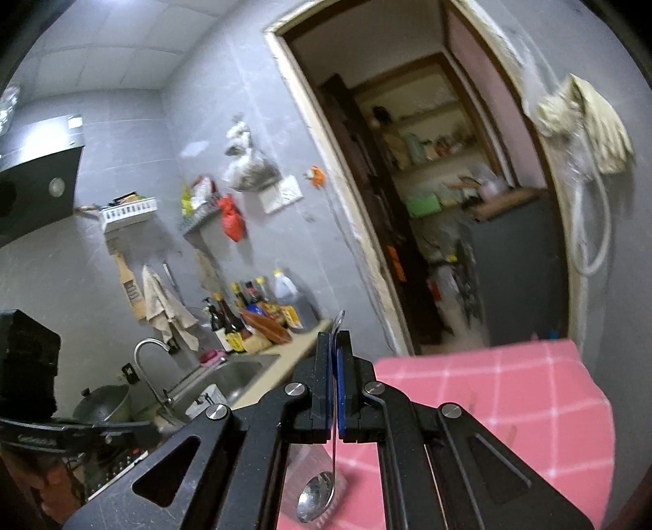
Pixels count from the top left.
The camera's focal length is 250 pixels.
Is the spot at (344, 68) in front of the spot at (497, 118), as seen from the camera? Write 1 for yes and 0 for no.
Answer: 0
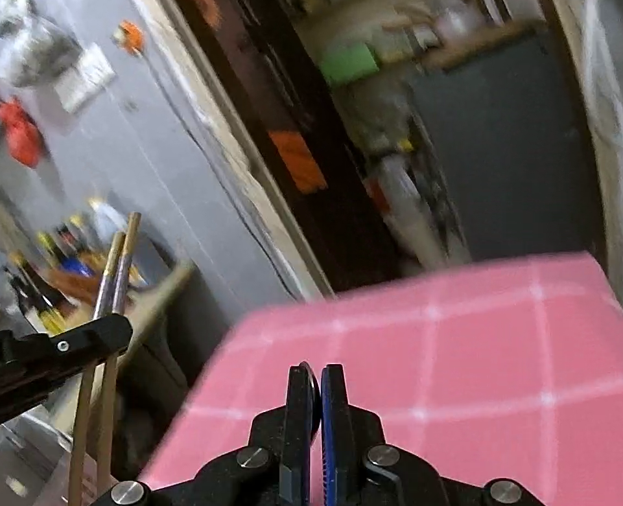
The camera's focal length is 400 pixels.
Is the spot at (589, 466) in front of the spot at (417, 488), as seen from the camera? Write 1 for yes and 0 for no.
Answer: 0
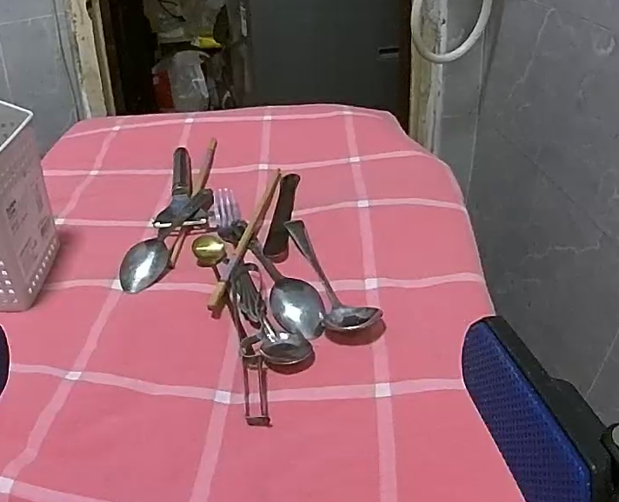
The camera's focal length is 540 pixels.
Is the spot at (495, 23) in front of the spot at (371, 391), as seen from the camera? Write 1 for yes and 0 for no.
Answer: 0
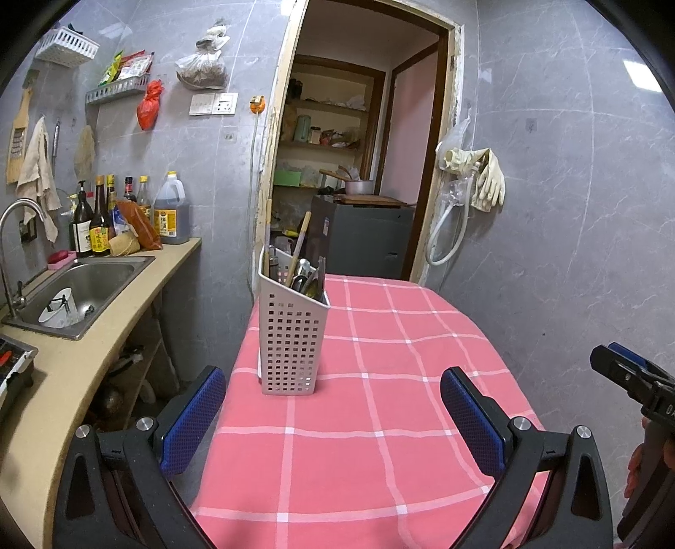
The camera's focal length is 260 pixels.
Is the spot at (347, 219) in front of the spot at (261, 118), as seen from the camera? Write 1 for yes and 0 for no.
Answer: 0
